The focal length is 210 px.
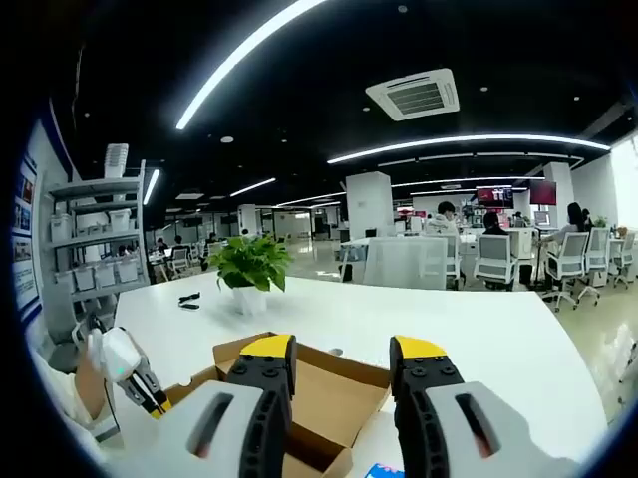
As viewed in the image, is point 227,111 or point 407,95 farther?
point 227,111

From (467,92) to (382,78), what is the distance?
108.0 centimetres

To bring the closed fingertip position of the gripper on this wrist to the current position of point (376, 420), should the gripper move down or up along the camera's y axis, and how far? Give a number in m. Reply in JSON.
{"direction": "down", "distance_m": 0.260}

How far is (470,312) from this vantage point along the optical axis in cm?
61.6

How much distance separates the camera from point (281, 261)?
800 mm

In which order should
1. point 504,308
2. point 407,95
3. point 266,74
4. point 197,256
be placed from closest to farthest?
1. point 504,308
2. point 266,74
3. point 407,95
4. point 197,256

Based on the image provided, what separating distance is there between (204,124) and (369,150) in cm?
290.6

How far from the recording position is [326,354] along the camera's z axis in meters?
0.36

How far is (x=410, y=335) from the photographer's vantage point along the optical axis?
1.825 ft

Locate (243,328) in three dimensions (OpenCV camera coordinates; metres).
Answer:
(-0.330, 0.310, 0.660)

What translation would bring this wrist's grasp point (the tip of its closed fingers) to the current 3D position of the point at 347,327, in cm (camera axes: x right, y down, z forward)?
(2.9, 22.8, 53.3)

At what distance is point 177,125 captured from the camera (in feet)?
5.87

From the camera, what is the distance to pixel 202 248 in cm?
477.1

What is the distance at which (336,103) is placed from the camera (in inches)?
86.96

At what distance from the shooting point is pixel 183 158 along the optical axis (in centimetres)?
292.4

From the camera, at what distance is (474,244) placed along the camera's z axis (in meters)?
2.42

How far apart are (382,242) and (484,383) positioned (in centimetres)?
92.8

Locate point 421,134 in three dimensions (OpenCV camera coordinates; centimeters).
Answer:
(141.9, -177.9, 294.2)

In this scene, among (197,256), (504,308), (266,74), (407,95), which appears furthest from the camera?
(197,256)

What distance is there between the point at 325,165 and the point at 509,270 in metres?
4.07

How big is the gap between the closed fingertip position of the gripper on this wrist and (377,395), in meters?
0.24

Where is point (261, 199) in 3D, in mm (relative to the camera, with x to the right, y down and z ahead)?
(-1881, -1092, 5065)

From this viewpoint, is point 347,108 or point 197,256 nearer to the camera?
point 347,108

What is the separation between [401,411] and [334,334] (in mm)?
598

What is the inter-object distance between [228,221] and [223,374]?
549.7cm

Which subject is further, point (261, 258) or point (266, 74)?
point (266, 74)

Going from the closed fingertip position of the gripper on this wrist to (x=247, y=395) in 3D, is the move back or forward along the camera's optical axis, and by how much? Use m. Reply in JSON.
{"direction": "back", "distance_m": 0.074}
